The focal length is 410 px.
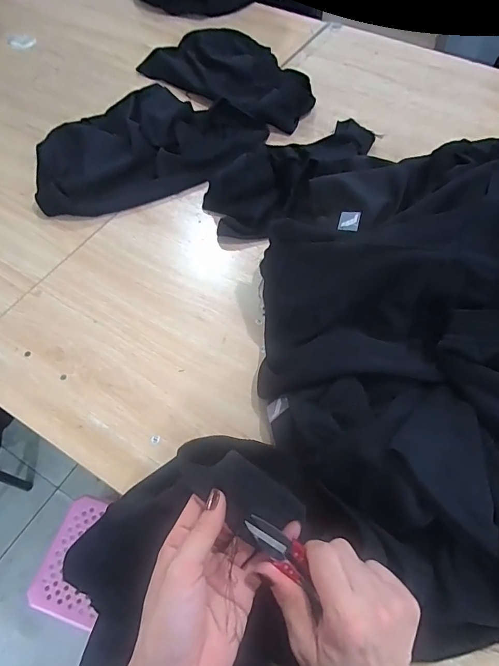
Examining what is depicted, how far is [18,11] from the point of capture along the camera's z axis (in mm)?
1018

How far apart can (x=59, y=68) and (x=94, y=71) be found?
84 millimetres

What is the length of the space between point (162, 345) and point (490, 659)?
0.490 metres

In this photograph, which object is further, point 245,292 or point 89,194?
point 89,194

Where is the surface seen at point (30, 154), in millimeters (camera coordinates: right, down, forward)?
(-404, -328, 755)

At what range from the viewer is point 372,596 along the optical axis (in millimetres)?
261

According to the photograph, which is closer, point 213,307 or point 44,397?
point 44,397

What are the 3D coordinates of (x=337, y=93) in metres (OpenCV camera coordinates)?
(0.189, -0.511, 0.877)

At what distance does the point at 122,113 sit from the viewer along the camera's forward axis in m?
0.763

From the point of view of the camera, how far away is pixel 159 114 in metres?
0.751

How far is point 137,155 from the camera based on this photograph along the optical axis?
2.330 feet

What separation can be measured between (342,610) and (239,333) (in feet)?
1.247

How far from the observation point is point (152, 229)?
676 millimetres

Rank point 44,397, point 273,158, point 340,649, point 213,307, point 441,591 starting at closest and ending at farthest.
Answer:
point 340,649, point 441,591, point 44,397, point 213,307, point 273,158

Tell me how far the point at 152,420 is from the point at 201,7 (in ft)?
3.610

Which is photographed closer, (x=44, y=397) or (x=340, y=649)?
(x=340, y=649)

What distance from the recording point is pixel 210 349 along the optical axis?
1.879ft

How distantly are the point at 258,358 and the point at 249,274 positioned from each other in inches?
5.80

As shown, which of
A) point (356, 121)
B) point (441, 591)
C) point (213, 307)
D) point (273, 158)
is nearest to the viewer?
point (441, 591)

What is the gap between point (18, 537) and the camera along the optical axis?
1.130 m

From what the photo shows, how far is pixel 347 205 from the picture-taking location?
0.540m

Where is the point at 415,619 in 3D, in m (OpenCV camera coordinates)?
(0.111, 0.191, 0.274)

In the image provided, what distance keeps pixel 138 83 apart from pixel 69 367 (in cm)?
67.3
